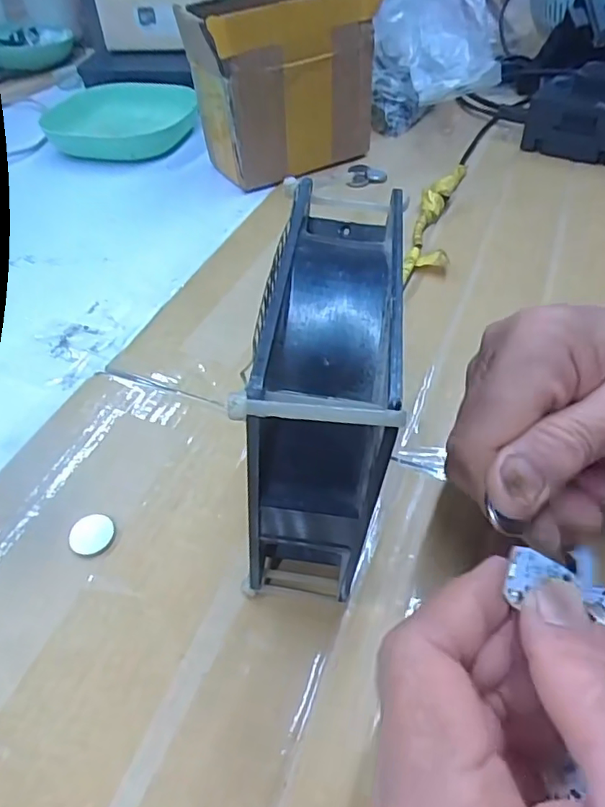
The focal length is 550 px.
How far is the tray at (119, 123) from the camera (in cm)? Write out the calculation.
Opposite edges: (39, 122), (196, 122)
Actual size ≈ 15.4 cm
Apparent size = 196 − 39 = 157 px
Distance from the camera = focal length × actual size / apparent size = 550 × 15.4 / 157 = 53.9 cm
